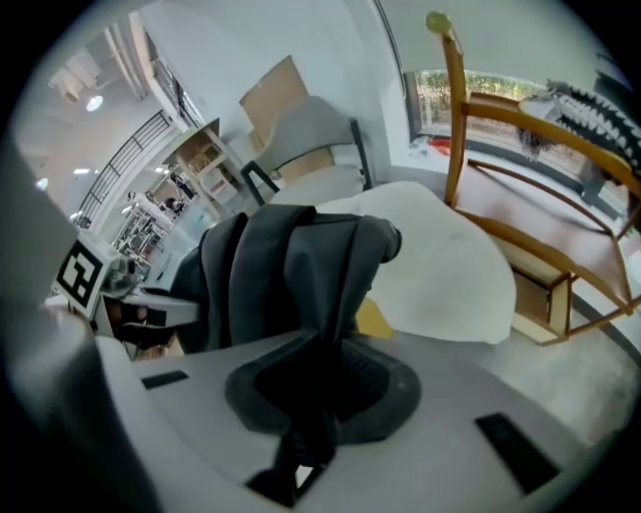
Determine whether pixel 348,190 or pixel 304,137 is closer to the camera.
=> pixel 348,190
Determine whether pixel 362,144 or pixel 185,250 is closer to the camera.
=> pixel 362,144
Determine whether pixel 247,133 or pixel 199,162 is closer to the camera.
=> pixel 247,133
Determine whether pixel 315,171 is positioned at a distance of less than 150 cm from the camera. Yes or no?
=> yes
